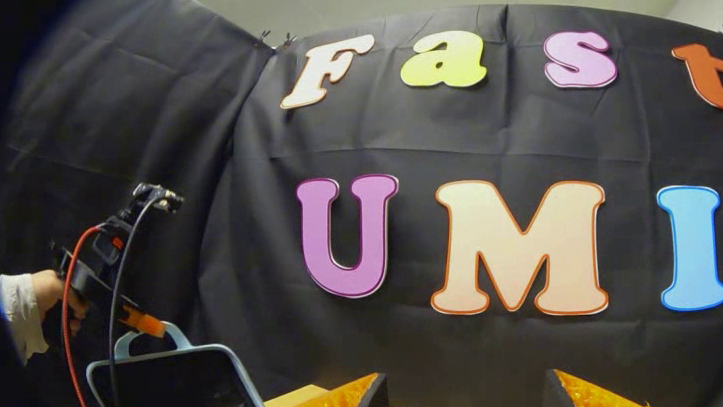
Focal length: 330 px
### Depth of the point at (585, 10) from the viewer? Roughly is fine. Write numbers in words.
sixty-six centimetres

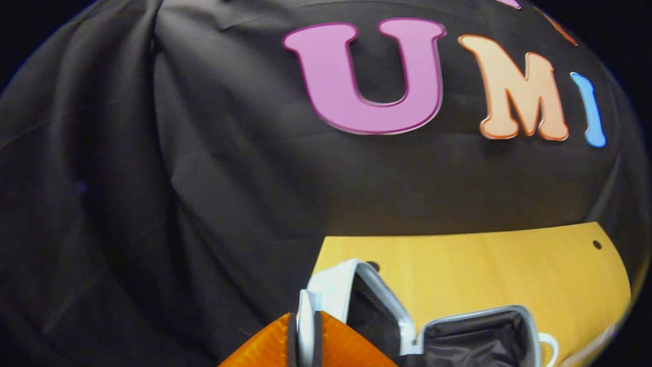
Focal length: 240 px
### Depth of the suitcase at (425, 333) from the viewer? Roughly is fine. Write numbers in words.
twenty-seven centimetres

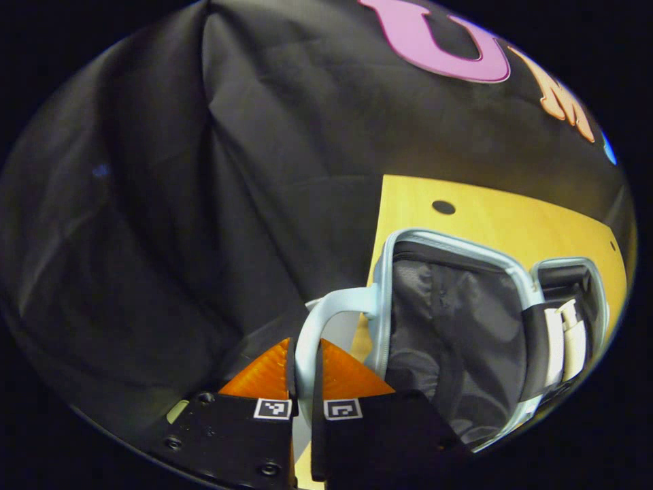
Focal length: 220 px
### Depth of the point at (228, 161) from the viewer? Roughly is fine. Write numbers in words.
forty-six centimetres

